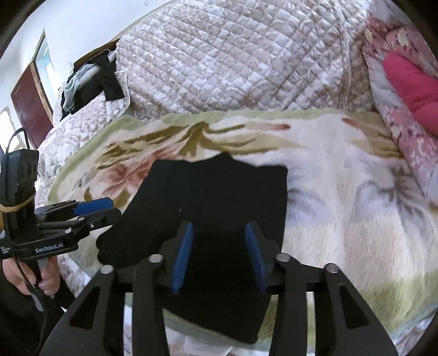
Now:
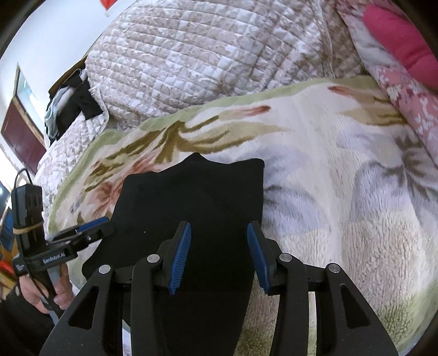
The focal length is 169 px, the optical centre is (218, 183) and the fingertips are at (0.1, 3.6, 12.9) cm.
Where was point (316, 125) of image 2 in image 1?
[329, 148]
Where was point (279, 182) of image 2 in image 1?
[298, 186]
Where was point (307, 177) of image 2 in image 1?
[320, 185]
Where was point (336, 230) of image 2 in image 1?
[340, 227]
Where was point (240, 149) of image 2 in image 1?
[265, 156]
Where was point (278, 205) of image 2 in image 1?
[297, 203]
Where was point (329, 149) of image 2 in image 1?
[337, 167]
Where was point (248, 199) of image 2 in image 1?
[271, 198]
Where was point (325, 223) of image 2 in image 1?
[332, 220]
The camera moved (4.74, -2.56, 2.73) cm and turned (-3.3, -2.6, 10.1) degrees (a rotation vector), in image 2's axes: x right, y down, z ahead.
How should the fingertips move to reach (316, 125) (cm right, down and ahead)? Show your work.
In image 1: (329, 148)
Lens distortion: too large to triangulate
Estimated depth: about 19.6 cm
Right of the camera: about 13.7 cm
Down from the camera: about -8.0 cm
Offset = (right, down, depth) - fingertips = (13.7, -8.0, 19.6) - (0.1, 3.6, 12.9) = (13.6, -11.6, 6.7) cm
If I closed now, would that point be between the fingertips? no
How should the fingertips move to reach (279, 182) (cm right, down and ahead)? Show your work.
In image 1: (298, 186)
Lens distortion: too large to triangulate
Estimated depth: about 17.1 cm
Right of the camera: about 6.5 cm
Down from the camera: about -0.1 cm
Offset = (right, down, depth) - fingertips = (6.5, -0.1, 17.1) - (0.1, 3.6, 12.9) = (6.4, -3.7, 4.2) cm
If I closed now, would that point be between the fingertips? no
